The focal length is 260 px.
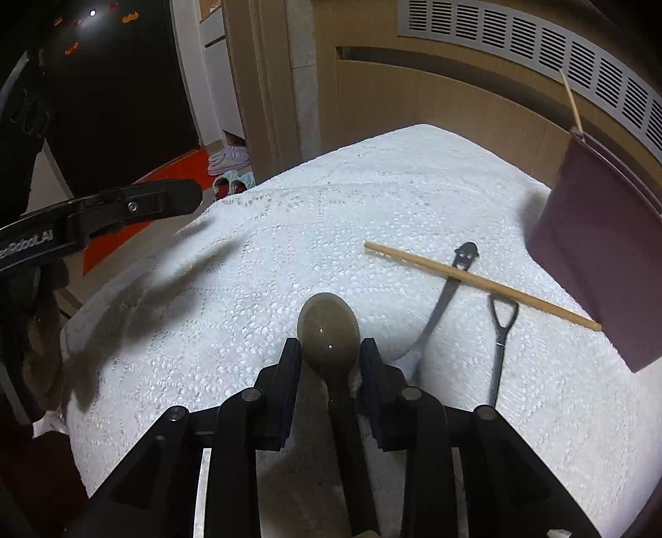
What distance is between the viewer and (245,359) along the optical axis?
0.126 meters

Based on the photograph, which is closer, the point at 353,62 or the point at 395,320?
the point at 395,320

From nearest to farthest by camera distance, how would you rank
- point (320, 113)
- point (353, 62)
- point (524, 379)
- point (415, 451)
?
point (415, 451) < point (524, 379) < point (353, 62) < point (320, 113)

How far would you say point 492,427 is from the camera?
5.7 cm

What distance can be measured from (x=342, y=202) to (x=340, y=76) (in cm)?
36.9

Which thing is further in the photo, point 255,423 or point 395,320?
point 395,320

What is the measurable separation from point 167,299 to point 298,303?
9.4cm

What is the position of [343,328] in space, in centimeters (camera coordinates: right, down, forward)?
(0.7, 2.3, 12.2)

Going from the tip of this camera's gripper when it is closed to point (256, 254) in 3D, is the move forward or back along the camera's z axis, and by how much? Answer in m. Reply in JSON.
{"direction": "forward", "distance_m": 0.039}

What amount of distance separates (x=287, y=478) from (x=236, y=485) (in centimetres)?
6.3

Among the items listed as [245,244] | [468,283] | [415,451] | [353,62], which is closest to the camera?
[415,451]

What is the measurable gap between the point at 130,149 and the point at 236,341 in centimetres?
179.9

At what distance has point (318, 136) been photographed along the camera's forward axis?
519 millimetres

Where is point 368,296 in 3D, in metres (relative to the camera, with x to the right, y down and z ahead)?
(0.023, 0.009, 0.145)

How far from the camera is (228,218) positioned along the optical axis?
0.633 feet

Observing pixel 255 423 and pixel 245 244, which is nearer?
pixel 255 423

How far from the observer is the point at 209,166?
120.6cm

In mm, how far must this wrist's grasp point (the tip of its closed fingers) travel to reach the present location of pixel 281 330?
29

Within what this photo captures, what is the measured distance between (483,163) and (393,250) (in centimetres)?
19.9

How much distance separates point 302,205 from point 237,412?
0.531ft

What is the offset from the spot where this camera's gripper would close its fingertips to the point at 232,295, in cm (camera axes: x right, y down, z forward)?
(-6.1, -2.7, 2.0)

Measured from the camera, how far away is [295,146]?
49.5 centimetres

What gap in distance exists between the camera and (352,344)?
119 mm

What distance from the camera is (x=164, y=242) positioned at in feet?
0.605

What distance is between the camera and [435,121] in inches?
11.80

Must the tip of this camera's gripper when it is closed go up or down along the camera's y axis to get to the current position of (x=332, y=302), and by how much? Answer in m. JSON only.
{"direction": "up", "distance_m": 0.025}

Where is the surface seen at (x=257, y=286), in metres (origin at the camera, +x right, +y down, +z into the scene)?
(-0.044, 0.003, 0.153)
